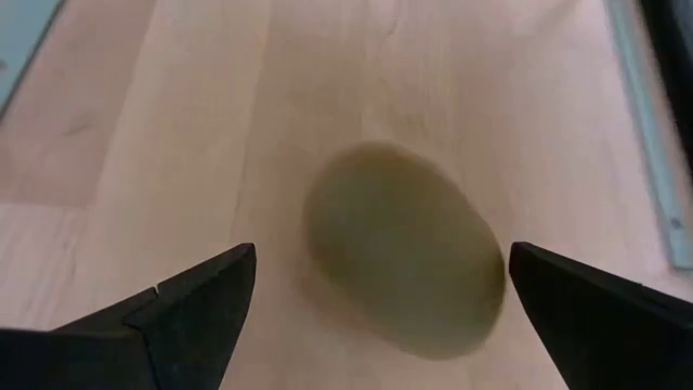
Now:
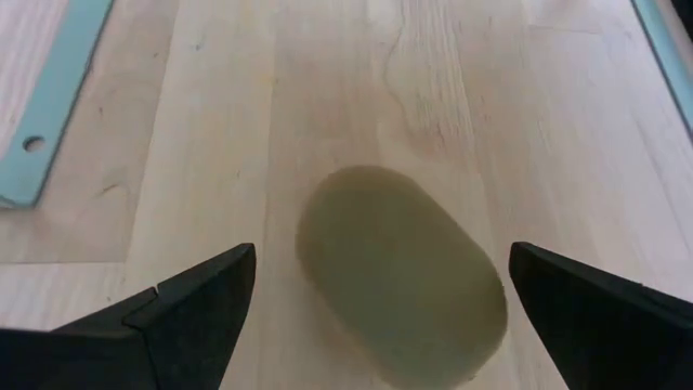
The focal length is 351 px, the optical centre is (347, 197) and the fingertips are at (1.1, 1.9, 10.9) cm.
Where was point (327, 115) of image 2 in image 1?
[316, 87]
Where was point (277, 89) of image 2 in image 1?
[268, 55]
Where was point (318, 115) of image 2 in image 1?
[307, 86]
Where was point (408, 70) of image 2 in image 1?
[400, 58]
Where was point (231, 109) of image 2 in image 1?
[217, 69]
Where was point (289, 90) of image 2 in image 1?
[280, 59]
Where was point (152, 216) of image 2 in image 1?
[122, 166]
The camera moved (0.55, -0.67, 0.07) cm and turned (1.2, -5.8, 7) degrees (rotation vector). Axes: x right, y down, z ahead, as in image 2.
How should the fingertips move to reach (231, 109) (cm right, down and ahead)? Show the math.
Same point in image 1: (217, 69)
Lens distortion: small
With the camera's turn undone = (217, 69) rotated by (-1.2, 5.8, -7) degrees = (243, 95)
Parallax in y = 95 - 109 = -14 px
Pixels from centre = 95 - 197 = -102 px
Depth = (focal length * move down - pixels from centre * move ahead) / parallax = (351 * (-0.67) - (-102) * 0.07) / (-14) = (-235.17 - (-7.14)) / (-14) = -228.03 / (-14) = 16.3 cm
Right of the camera = (x - centre x) * depth / focal length = (231 - 347) * 16.3 / 351 = -5.4 cm
Down from the camera = (y - centre y) * depth / focal length = (109 - 197) * 16.3 / 351 = -4.1 cm
Offset = (right, down, depth) - fingertips = (-5.4, -4.1, 16.3) - (1.1, 1.9, 10.9) = (-6.5, -6.0, 5.4) cm
Would the fingertips close on that exact spot? no
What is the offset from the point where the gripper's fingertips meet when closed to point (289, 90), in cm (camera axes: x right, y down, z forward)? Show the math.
Same point in image 1: (280, 59)
Lens distortion: small
With the camera's turn undone = (280, 59) rotated by (-1.2, 5.8, -7) degrees = (301, 76)
Parallax in y = 76 - 90 = -14 px
Pixels from centre = 76 - 197 = -121 px
Depth = (focal length * move down - pixels from centre * move ahead) / parallax = (351 * (-0.67) - (-121) * 0.07) / (-14) = (-235.17 - (-8.47)) / (-14) = -226.7 / (-14) = 16.2 cm
Right of the camera = (x - centre x) * depth / focal length = (289 - 347) * 16.2 / 351 = -2.7 cm
Down from the camera = (y - centre y) * depth / focal length = (90 - 197) * 16.2 / 351 = -4.9 cm
Offset = (right, down, depth) - fingertips = (-2.7, -4.9, 16.2) - (1.1, 1.9, 10.9) = (-3.8, -6.8, 5.3) cm
Would the fingertips close on that exact spot? no
